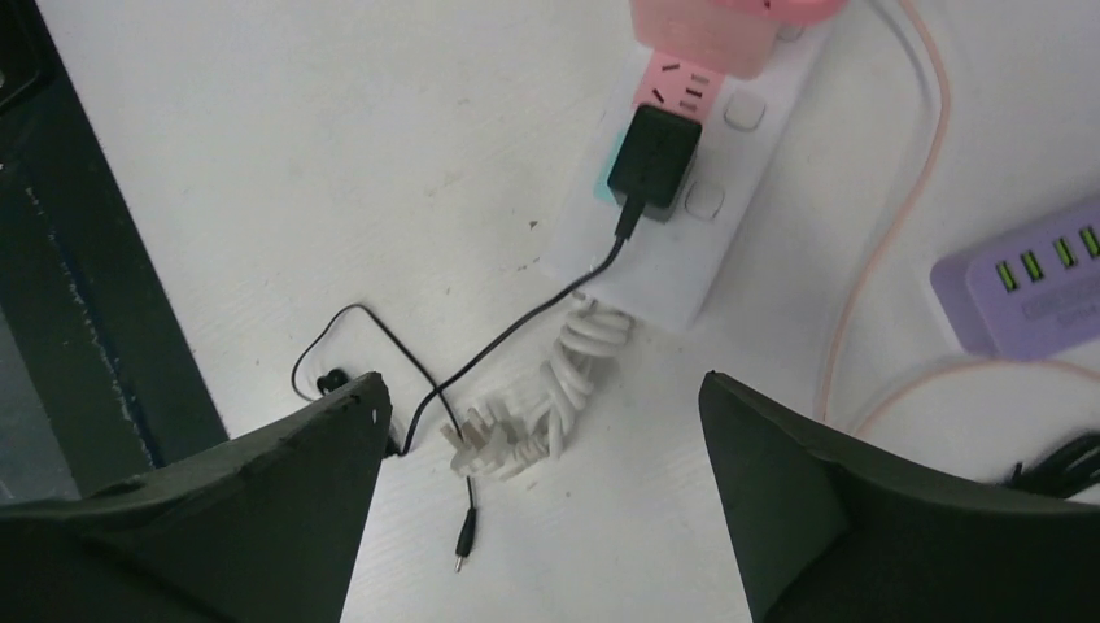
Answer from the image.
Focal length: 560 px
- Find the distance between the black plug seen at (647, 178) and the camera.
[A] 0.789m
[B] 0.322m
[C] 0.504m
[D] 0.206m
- D
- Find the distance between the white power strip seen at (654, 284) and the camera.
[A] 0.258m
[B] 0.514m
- A
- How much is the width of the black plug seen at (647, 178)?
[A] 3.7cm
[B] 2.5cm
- B
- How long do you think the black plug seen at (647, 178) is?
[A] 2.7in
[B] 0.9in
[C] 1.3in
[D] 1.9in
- D
